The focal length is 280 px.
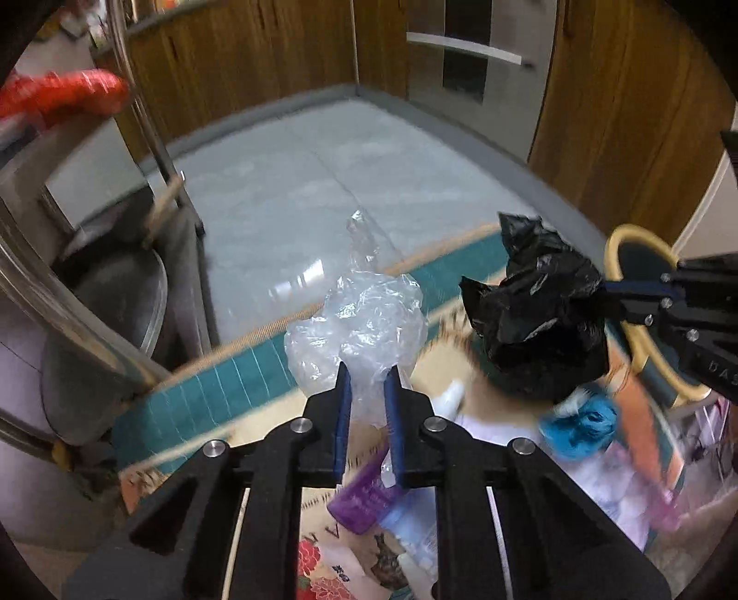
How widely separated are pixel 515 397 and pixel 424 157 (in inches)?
32.73

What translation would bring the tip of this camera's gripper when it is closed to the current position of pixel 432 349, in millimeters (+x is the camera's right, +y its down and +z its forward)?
(54, 2, 93)

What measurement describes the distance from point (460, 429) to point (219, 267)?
0.651 metres

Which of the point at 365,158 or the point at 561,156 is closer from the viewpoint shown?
the point at 561,156

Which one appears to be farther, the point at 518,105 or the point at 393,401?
the point at 518,105

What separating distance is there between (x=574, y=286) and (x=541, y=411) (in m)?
0.124

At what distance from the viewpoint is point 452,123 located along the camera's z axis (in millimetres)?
781

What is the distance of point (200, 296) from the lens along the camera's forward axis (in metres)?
0.446

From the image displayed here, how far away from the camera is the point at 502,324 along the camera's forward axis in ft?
0.408

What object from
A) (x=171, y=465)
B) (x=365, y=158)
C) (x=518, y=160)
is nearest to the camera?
(x=171, y=465)

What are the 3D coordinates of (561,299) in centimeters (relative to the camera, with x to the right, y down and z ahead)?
(9.9, -0.2, 11.9)

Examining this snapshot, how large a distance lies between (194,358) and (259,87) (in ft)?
4.156

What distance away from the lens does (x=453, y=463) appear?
0.060 metres

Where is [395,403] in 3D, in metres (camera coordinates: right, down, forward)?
(0.010, 0.033, 0.091)

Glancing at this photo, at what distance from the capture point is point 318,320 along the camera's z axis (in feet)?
0.455

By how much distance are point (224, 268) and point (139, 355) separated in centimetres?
44.5

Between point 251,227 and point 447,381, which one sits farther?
point 251,227

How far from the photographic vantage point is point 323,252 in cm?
60.1

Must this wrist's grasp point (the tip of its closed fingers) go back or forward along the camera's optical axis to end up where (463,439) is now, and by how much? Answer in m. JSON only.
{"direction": "back", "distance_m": 0.061}

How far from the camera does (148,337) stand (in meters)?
0.244

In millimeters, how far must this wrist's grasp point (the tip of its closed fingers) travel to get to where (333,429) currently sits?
54

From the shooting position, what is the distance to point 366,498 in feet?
0.465

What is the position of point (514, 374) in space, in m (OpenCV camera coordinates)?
(0.093, 0.045, 0.158)

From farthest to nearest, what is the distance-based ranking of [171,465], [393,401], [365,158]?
[365,158] > [171,465] > [393,401]

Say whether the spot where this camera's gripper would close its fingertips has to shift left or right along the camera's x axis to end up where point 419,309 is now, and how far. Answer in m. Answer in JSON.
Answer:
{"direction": "right", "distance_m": 0.026}

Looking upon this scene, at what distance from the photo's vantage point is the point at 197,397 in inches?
7.84

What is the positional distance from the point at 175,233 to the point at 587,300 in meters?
0.685
